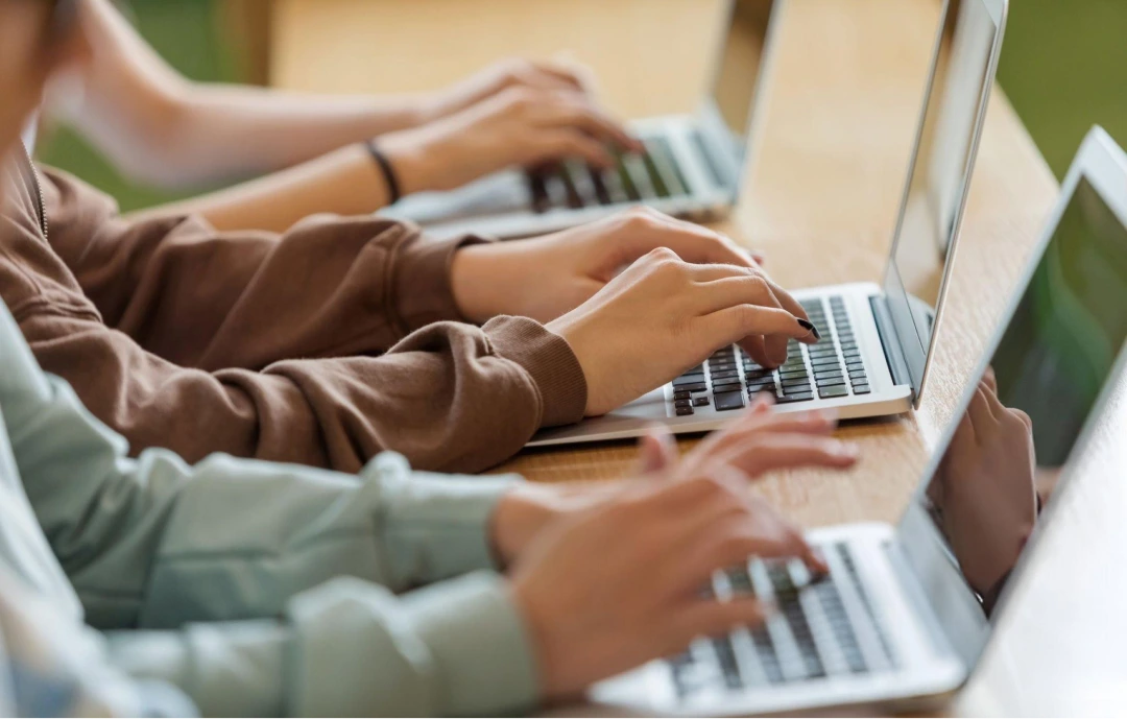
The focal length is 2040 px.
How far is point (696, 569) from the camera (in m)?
1.049
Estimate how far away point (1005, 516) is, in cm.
112.3
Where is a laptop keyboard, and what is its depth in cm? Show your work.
Location: (790, 632)
Opposite edges: (668, 664), (871, 605)
Size in the image = √((871 − 668)² + (664 − 605)²) = 211 px
Real size ≈ 11.5 cm
Distance = focal length × real size / size in the image = 2040 × 11.5 / 211 = 111.2 cm
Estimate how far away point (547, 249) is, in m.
1.477
